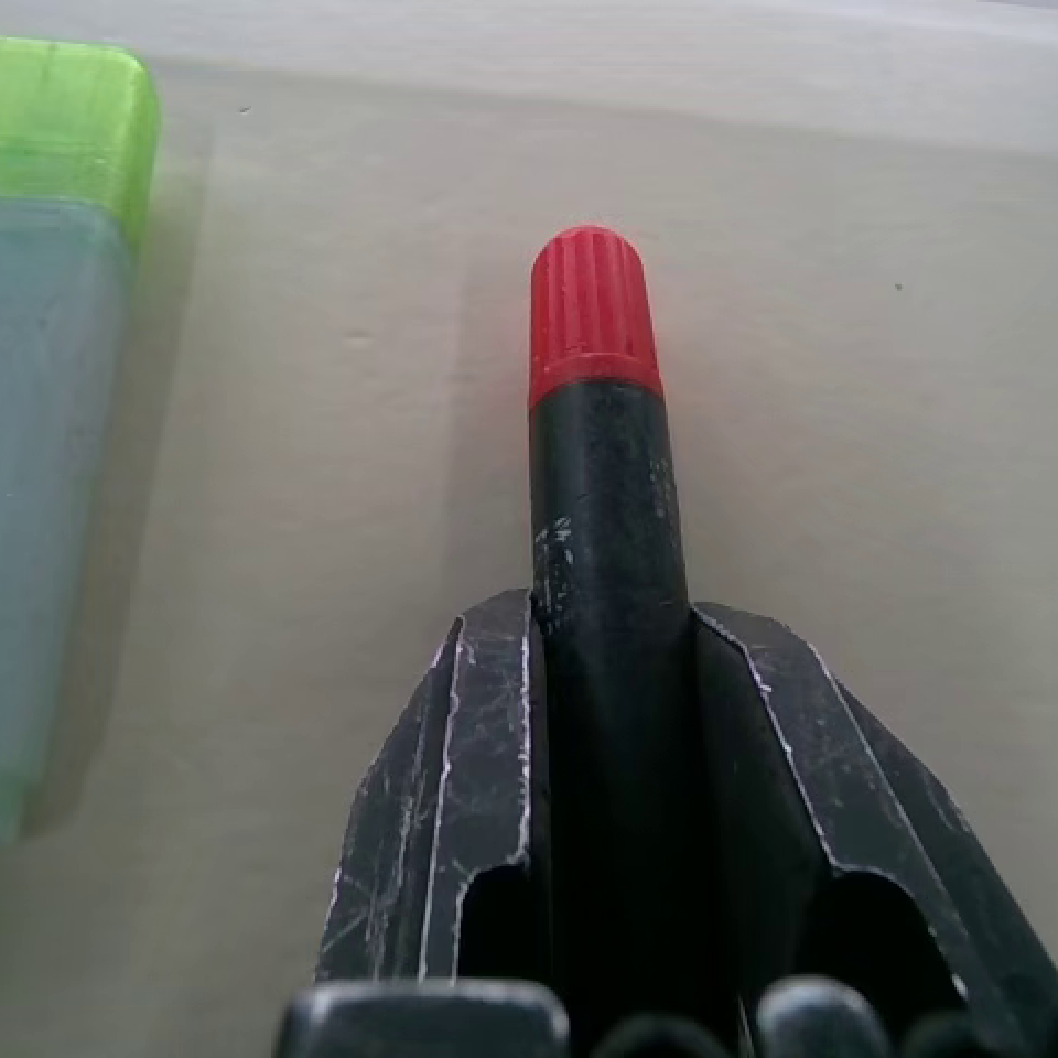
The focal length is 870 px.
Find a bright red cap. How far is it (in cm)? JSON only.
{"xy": [589, 320], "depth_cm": 10.8}
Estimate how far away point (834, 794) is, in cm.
6.3
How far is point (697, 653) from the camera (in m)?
0.087
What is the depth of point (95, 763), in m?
0.090
